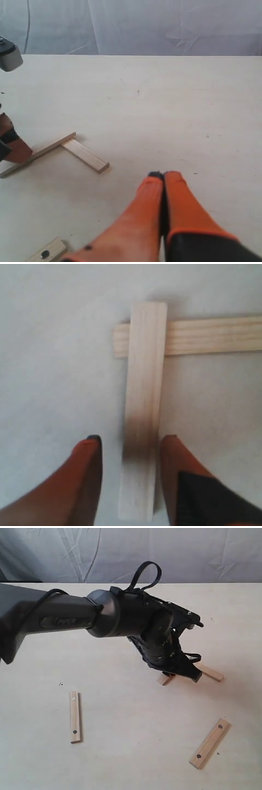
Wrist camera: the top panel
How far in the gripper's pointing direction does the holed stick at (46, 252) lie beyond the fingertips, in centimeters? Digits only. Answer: 10.9
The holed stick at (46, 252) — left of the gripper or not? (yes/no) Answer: yes
